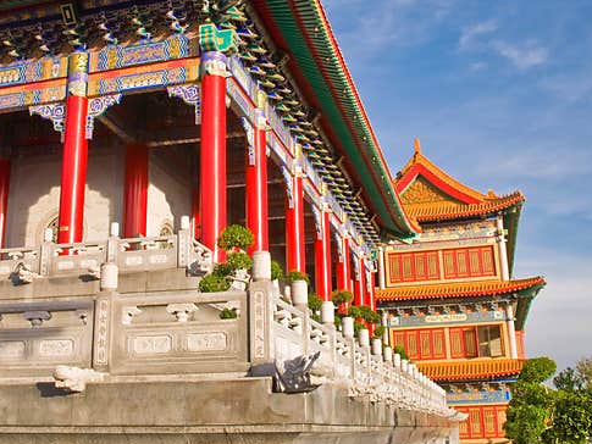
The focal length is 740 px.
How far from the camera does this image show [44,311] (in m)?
7.15

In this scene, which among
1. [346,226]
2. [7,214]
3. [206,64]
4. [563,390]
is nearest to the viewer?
[563,390]

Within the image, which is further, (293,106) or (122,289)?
(293,106)

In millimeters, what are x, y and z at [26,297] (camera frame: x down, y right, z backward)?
(1138, -4089, -11035)

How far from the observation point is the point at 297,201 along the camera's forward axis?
20872mm

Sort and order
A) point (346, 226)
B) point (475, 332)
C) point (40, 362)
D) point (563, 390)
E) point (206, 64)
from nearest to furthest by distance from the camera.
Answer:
point (40, 362), point (563, 390), point (206, 64), point (346, 226), point (475, 332)

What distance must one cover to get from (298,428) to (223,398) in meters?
0.67

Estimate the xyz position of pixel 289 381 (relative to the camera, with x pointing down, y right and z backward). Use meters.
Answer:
(1.31, -0.05, -6.14)

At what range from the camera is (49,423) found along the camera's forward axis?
6527mm

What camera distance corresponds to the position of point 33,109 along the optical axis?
15.7 meters

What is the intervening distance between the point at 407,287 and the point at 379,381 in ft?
89.4

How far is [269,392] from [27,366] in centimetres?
253

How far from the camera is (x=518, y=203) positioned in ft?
125

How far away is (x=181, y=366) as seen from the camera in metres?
6.81

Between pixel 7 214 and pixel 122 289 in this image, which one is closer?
pixel 122 289

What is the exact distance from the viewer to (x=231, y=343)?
6805 mm

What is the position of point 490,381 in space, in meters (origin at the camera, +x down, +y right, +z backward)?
(7.37, 8.96, -35.12)

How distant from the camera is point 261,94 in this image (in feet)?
58.0

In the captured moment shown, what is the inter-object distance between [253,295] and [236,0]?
942cm

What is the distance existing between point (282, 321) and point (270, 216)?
20.7 m

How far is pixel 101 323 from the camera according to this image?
6983 mm

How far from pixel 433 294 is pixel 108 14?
25.6 meters

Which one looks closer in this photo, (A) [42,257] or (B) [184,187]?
(A) [42,257]
